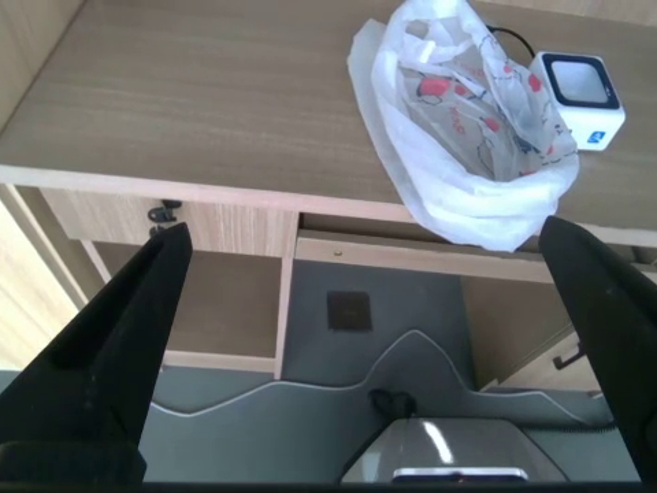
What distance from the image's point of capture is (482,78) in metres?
0.586

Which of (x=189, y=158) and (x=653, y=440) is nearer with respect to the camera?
(x=653, y=440)

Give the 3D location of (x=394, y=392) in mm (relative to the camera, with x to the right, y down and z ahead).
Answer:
(164, 359, 1077)

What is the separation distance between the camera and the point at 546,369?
2.978ft

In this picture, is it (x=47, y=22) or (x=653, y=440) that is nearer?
(x=653, y=440)

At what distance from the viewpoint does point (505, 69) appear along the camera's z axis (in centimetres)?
55.9

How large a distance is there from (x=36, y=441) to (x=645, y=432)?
10.9 centimetres

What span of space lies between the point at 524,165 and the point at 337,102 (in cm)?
24.1

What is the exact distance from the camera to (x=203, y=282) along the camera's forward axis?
3.419 feet

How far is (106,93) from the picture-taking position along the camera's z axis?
1.681 ft

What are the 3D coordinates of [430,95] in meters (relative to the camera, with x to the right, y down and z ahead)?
(0.137, -0.201, 0.595)

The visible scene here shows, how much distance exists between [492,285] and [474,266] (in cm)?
55.0

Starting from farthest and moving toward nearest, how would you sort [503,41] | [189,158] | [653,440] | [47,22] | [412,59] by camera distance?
[503,41]
[412,59]
[47,22]
[189,158]
[653,440]

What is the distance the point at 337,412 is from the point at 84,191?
78.3cm

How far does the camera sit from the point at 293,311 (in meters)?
1.174

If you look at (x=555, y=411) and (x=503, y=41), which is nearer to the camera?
(x=503, y=41)

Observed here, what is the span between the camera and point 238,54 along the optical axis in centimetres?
59.2

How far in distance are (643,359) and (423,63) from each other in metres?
0.598

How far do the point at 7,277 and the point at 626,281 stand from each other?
2.400ft

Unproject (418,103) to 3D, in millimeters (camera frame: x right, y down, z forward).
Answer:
(118, -185, 580)

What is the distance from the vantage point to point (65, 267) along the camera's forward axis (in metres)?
0.618

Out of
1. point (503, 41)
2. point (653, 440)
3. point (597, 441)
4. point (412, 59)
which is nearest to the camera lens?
point (653, 440)

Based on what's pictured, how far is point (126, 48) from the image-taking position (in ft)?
1.855
